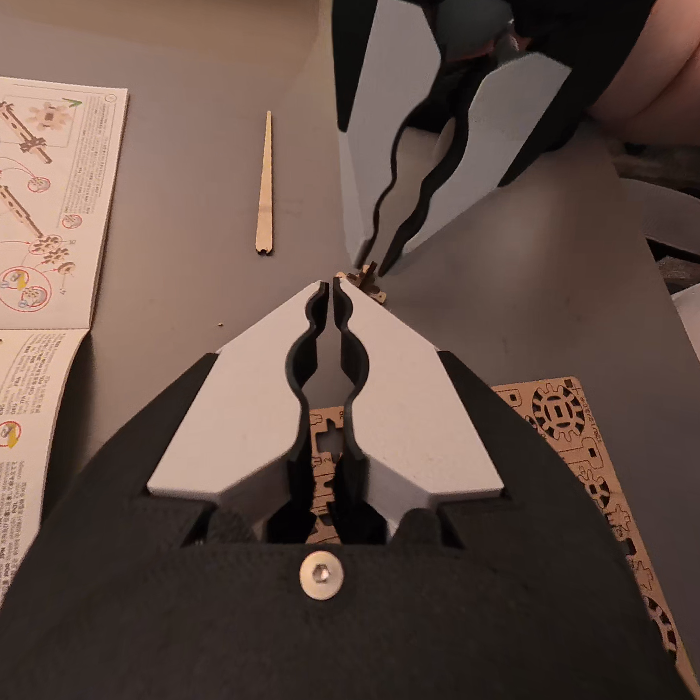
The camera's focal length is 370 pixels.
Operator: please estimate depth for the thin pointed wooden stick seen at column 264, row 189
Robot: Around 20.3cm.
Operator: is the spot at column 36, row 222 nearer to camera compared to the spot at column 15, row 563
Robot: No
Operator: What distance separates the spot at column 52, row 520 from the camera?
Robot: It's about 6.1cm away.
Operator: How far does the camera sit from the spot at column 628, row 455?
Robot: Its depth is about 21.3cm.
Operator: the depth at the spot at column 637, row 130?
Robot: Maybe 31.2cm.
